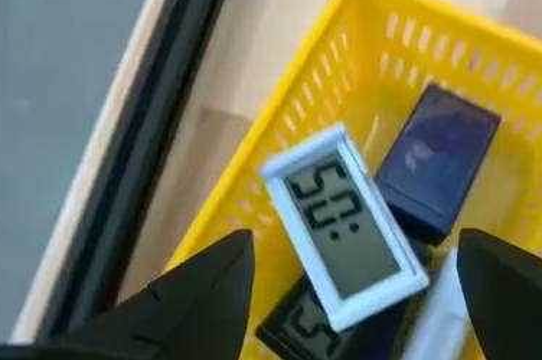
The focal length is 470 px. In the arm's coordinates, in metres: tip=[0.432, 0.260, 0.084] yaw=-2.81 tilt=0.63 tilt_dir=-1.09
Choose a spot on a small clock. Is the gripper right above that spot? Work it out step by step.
Small clock: pixel (365, 272)
Where the gripper would land: (363, 259)
Offset right in the image ≈ 0.001 m
Offset up in the image ≈ -0.004 m
Image right, in the arm's axes = (cos(yaw), sin(yaw)) = (cos(-2.81), sin(-2.81)) = (-0.946, -0.326)
Image up, in the arm's axes = (-sin(yaw), cos(yaw)) = (0.326, -0.946)
Move = offset right · image right + offset up · image up = 0.001 · (-0.946, -0.326) + (-0.004) · (0.326, -0.946) = (-0.002, 0.003) m
New position = tip + move = (0.432, 0.260) + (-0.002, 0.003) = (0.430, 0.263) m
Length of the move = √((-0.002)² + 0.003²) = 0.004 m
Lined up (within 0.02 m)? 0.004 < 0.02, so yes
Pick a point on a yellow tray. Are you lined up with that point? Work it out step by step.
Yellow tray: pixel (394, 42)
Where the gripper would land: (363, 259)
Offset right in the image ≈ 0.015 m
Offset up in the image ≈ 0.088 m
Image right, in the arm's axes = (cos(yaw), sin(yaw)) = (cos(-2.81), sin(-2.81)) = (-0.946, -0.326)
Image up, in the arm's axes = (-sin(yaw), cos(yaw)) = (0.326, -0.946)
Move = offset right · image right + offset up · image up = 0.015 · (-0.946, -0.326) + 0.088 · (0.326, -0.946) = (0.014, -0.088) m
New position = tip + move = (0.432, 0.260) + (0.014, -0.088) = (0.446, 0.172) m
Length of the move = √(0.014² + (-0.088)²) = 0.089 m
Lined up (within 0.02 m)? 0.089 ≥ 0.02, so no
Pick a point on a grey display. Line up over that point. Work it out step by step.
Grey display: pixel (339, 222)
Where the gripper would land: (363, 259)
Offset right in the image ≈ -0.007 m
Offset up in the image ≈ 0.011 m
Image right, in the arm's axes = (cos(yaw), sin(yaw)) = (cos(-2.81), sin(-2.81)) = (-0.946, -0.326)
Image up, in the arm's axes = (-sin(yaw), cos(yaw)) = (0.326, -0.946)
Move = offset right · image right + offset up · image up = -0.007 · (-0.946, -0.326) + 0.011 · (0.326, -0.946) = (0.010, -0.008) m
New position = tip + move = (0.432, 0.260) + (0.010, -0.008) = (0.442, 0.252) m
Length of the move = √(0.010² + (-0.008)²) = 0.013 m
Lined up before the move (within 0.02 m)? 0.013 < 0.02, so yes
